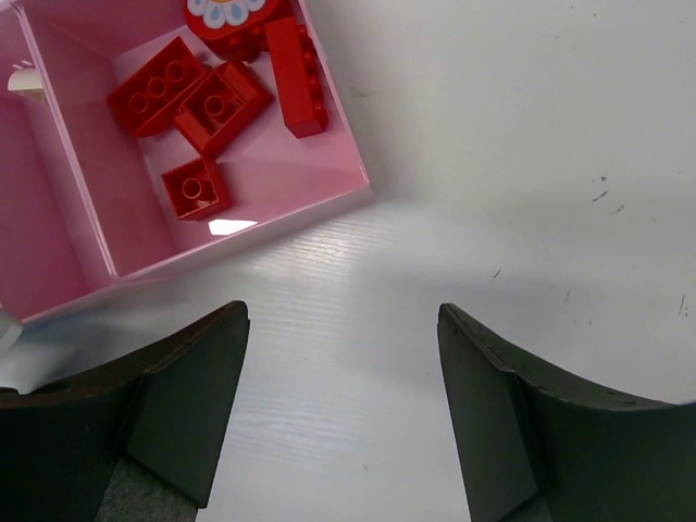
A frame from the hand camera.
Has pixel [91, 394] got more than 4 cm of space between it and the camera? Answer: yes
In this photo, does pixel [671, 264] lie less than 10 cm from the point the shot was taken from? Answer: no
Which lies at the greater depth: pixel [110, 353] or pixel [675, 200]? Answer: pixel [110, 353]
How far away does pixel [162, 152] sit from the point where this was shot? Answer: approx. 29.6 cm
